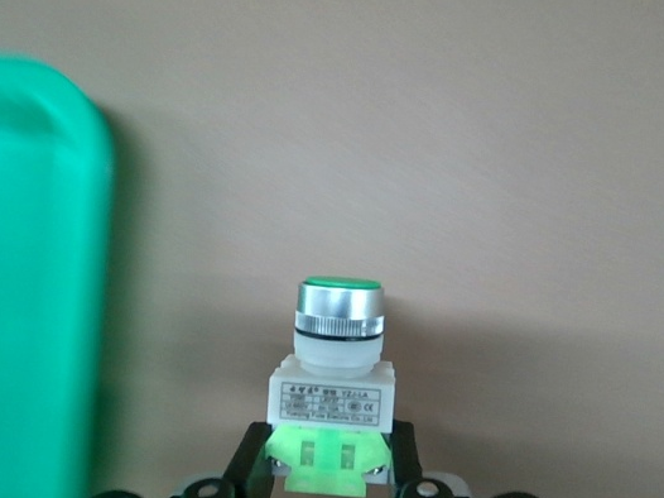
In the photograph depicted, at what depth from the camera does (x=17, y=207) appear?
21.5cm

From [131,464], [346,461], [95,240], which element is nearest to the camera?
[346,461]

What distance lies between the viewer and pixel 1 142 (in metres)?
0.214

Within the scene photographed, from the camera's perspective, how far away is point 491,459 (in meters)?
0.196

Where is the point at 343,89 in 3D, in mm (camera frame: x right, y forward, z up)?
(5, 202, 65)

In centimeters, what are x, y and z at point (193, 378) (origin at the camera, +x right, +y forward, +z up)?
(-5.8, 20.8, -5.5)

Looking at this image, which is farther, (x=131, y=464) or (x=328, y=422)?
(x=131, y=464)

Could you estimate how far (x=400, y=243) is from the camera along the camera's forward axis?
7.85 inches

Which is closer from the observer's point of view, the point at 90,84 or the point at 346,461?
the point at 346,461

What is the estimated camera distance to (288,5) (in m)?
0.204

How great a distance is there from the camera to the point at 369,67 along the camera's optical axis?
0.201 meters

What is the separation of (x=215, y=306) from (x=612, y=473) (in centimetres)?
17.8

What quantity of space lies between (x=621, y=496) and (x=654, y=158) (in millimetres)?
138

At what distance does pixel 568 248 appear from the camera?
192 millimetres

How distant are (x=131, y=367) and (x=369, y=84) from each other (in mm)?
155

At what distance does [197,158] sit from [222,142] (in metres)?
0.013

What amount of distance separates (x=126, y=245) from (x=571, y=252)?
184mm

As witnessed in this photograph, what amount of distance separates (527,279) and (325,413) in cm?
10.3

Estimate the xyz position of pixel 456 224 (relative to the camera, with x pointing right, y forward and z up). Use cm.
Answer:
(5.1, 19.7, 1.0)

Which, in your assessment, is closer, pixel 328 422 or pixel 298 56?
pixel 328 422

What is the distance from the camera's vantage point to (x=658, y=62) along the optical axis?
0.188 metres

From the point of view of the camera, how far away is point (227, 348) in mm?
207

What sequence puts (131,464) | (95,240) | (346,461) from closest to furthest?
(346,461) < (95,240) < (131,464)
